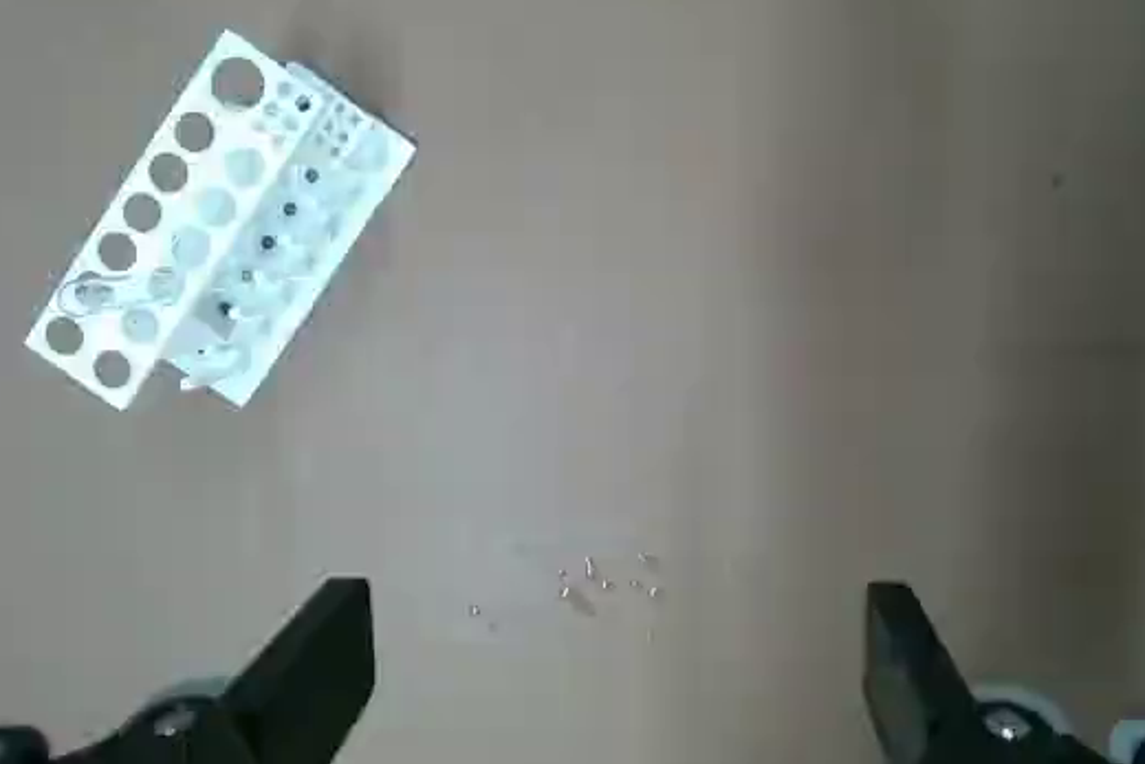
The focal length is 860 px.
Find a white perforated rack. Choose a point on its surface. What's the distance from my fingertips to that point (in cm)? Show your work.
Where the fingertips would meet: at (623, 595), depth ≈ 15.6 cm
White perforated rack: at (260, 179), depth ≈ 48.0 cm
Forward = object depth - fingertip depth = 48.0 - 15.6 = 32.4 cm
Right of the fingertips ≈ -22.2 cm
Down from the fingertips ≈ -12.9 cm
Distance = sqrt(forward^2 + right^2 + down^2) = sqrt(32.4^2 + (-22.2)^2 + (-12.9)^2) = 41.3 cm
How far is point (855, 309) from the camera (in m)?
0.581
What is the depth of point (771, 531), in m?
0.599
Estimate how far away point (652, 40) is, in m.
0.563
